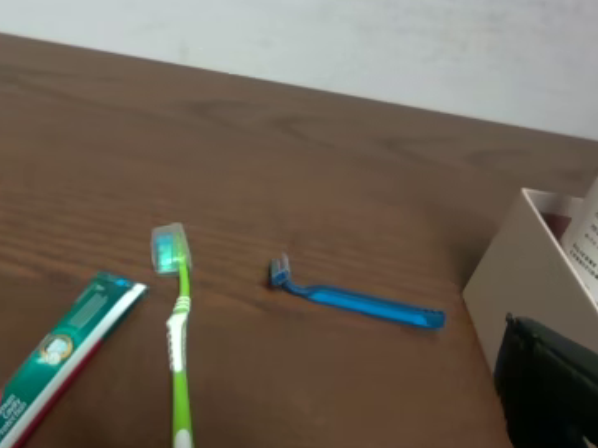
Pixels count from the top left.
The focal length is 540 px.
Query: Is the right half of the image free of the toothpaste tube?
Result: Yes.
Query: In the camera image, which side of the toothpaste tube, right or left, is the one farther from the gripper?
Result: Left.
